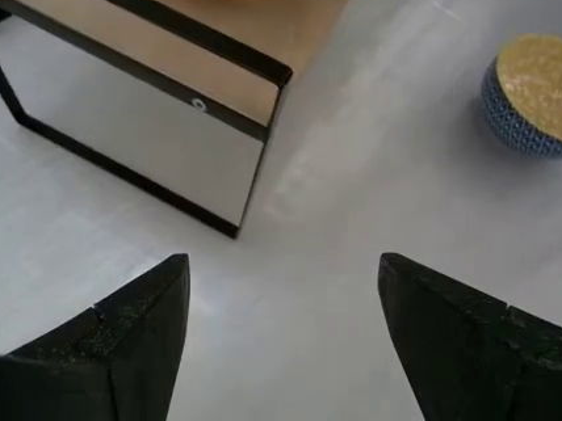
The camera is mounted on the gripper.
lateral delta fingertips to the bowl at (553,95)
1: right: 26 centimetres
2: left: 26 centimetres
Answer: 1
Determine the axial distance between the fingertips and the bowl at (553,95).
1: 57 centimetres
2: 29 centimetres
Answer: 2
